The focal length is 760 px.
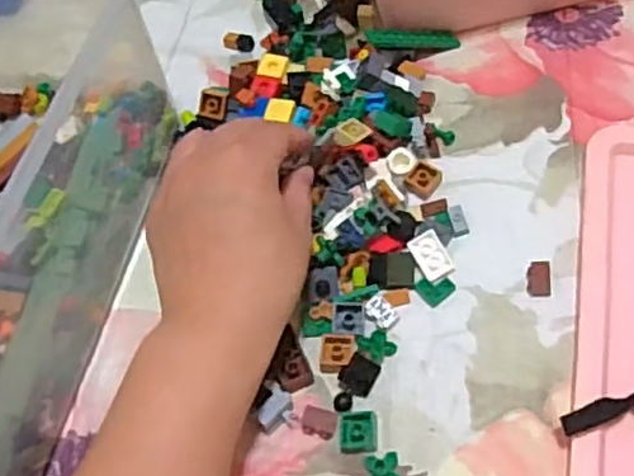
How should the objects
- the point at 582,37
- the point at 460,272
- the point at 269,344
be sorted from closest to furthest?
the point at 269,344, the point at 460,272, the point at 582,37

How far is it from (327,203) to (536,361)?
14.4 centimetres

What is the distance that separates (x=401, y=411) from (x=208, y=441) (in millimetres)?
95

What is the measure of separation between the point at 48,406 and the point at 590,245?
28.0 cm

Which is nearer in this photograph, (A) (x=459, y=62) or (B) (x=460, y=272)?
(B) (x=460, y=272)

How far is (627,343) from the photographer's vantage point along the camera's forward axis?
0.359 m

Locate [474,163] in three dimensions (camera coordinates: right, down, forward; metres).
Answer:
(0.091, -0.043, 0.432)

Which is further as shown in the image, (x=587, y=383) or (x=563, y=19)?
(x=563, y=19)

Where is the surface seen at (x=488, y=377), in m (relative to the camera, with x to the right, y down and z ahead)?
(0.084, 0.067, 0.370)

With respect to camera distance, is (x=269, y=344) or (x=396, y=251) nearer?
(x=269, y=344)

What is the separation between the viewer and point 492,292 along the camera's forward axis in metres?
0.393

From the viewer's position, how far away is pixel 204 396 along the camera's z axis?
327 mm

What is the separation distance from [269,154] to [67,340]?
0.461 feet

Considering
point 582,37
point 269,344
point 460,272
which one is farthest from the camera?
point 582,37

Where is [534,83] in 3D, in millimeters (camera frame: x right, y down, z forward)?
(132, -94, 447)

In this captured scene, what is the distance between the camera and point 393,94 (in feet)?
1.469

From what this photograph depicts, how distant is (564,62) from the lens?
0.454 meters

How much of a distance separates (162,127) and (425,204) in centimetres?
16.6

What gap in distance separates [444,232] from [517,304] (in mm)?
55

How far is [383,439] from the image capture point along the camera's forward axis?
0.365 meters

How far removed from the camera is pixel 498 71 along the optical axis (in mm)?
459

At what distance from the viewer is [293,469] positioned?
36.7 centimetres

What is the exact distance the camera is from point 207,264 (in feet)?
1.144
